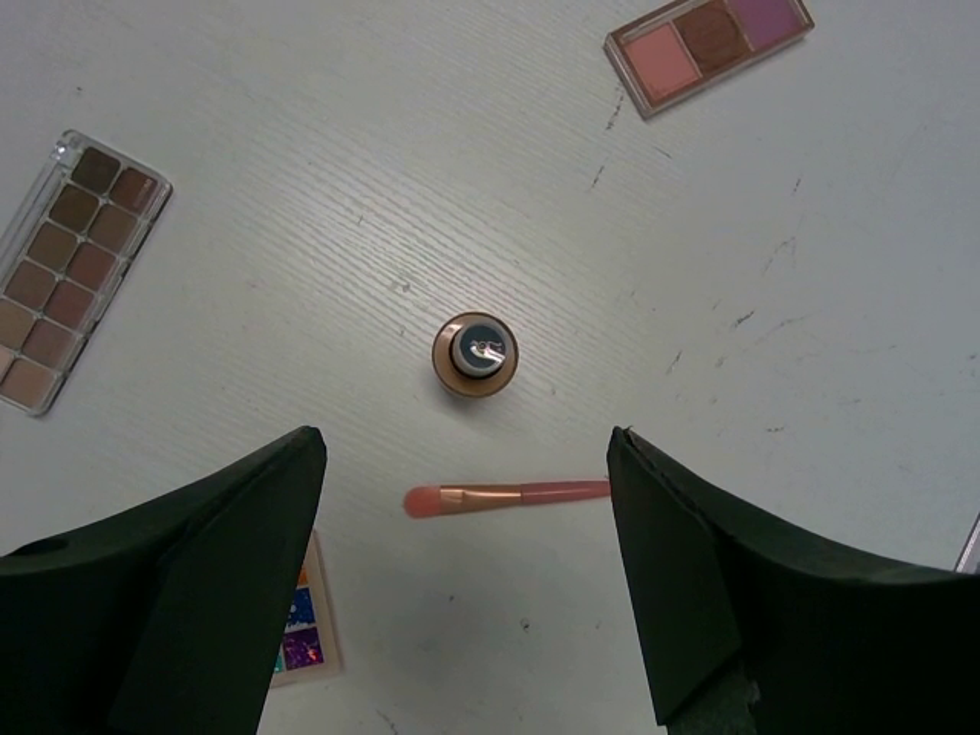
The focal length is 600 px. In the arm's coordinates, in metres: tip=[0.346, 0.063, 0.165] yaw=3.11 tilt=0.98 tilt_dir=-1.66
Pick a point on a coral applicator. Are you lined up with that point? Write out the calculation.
Coral applicator: at (426, 501)
Going straight down, the gripper lands at: (453, 435)
Error right in the image: about -0.013 m
Error up in the image: about -0.032 m
Image right, in the arm's axes = (cos(yaw), sin(yaw)) = (cos(3.11), sin(3.11)) = (-1.000, 0.032)
Image up, in the arm's axes = (-sin(yaw), cos(yaw)) = (-0.032, -1.000)
Move = error right * image right + error up * image up = -0.013 * (-1.000, 0.032) + (-0.032) * (-0.032, -1.000) = (0.014, 0.032) m
New position = tip + move = (0.346, 0.063) + (0.014, 0.032) = (0.360, 0.095) m
Distance to move = sqrt(0.014^2 + 0.032^2) = 0.035 m
Lined up (within 0.02 m)? 0.035 >= 0.02, so no
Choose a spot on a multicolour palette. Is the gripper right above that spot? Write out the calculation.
Multicolour palette: at (308, 651)
Going straight down, the gripper lands at: (453, 435)
Error right in the image: about -0.069 m
Error up in the image: about -0.104 m
Image right, in the arm's axes = (cos(yaw), sin(yaw)) = (cos(3.11), sin(3.11)) = (-1.000, 0.032)
Image up, in the arm's axes = (-sin(yaw), cos(yaw)) = (-0.032, -1.000)
Move = error right * image right + error up * image up = -0.069 * (-1.000, 0.032) + (-0.104) * (-0.032, -1.000) = (0.072, 0.102) m
New position = tip + move = (0.346, 0.063) + (0.072, 0.102) = (0.418, 0.165) m
Distance to move = sqrt(0.072^2 + 0.102^2) = 0.125 m
Lined up (within 0.02 m)? 0.125 >= 0.02, so no
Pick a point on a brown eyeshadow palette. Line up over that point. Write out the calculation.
Brown eyeshadow palette: at (80, 228)
Going straight down, the gripper lands at: (453, 435)
Error right in the image: about -0.182 m
Error up in the image: about 0.098 m
Image right, in the arm's axes = (cos(yaw), sin(yaw)) = (cos(3.11), sin(3.11)) = (-1.000, 0.032)
Image up, in the arm's axes = (-sin(yaw), cos(yaw)) = (-0.032, -1.000)
Move = error right * image right + error up * image up = -0.182 * (-1.000, 0.032) + 0.098 * (-0.032, -1.000) = (0.179, -0.104) m
New position = tip + move = (0.346, 0.063) + (0.179, -0.104) = (0.525, -0.041) m
Distance to move = sqrt(0.179^2 + (-0.104)^2) = 0.207 m
Already lined up (within 0.02 m)? 0.207 >= 0.02, so no
